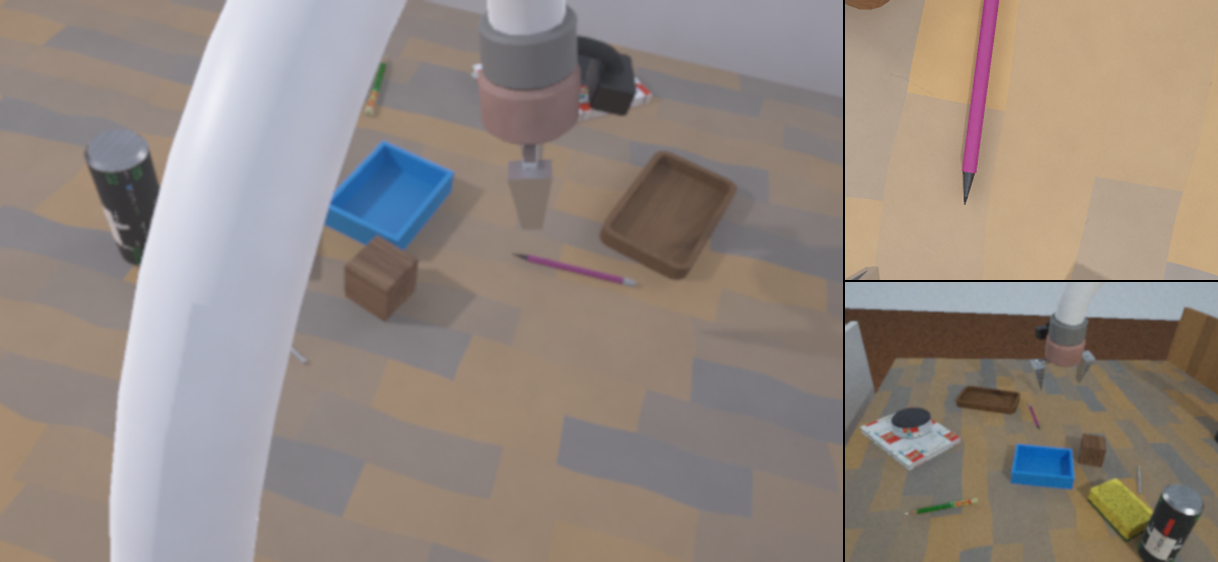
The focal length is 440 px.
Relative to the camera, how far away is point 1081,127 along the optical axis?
224 mm

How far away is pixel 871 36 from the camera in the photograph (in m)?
0.214

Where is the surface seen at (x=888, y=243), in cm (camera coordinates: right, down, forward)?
(-7.2, 5.2, 21.7)

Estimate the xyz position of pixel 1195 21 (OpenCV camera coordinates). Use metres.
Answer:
(0.083, -0.059, 0.227)

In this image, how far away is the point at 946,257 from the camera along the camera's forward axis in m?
0.220

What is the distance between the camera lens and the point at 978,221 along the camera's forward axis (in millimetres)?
221

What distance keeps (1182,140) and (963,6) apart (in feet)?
0.424

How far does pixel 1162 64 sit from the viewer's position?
0.742ft

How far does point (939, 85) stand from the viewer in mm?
217

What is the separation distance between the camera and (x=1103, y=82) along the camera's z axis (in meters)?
0.224

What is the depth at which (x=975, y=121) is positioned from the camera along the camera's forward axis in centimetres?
21.2

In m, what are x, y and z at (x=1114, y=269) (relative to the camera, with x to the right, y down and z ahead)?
(0.044, 0.068, 0.227)

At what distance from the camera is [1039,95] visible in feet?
0.727
